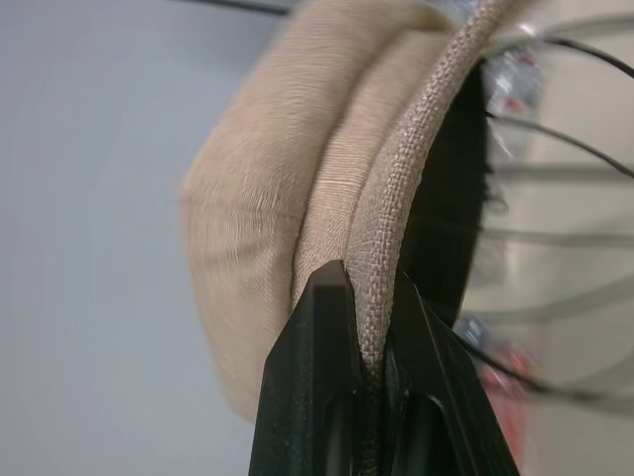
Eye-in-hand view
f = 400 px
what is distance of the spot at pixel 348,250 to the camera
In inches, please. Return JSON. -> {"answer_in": 3.6}
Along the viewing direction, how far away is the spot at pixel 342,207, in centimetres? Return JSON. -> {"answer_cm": 10.3}
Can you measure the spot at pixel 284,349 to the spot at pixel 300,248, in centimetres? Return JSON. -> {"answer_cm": 4.5}
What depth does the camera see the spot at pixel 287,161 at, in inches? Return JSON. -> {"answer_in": 4.4}
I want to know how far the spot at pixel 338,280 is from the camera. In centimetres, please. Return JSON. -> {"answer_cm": 7.6}
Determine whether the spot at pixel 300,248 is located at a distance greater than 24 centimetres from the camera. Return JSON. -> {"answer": false}
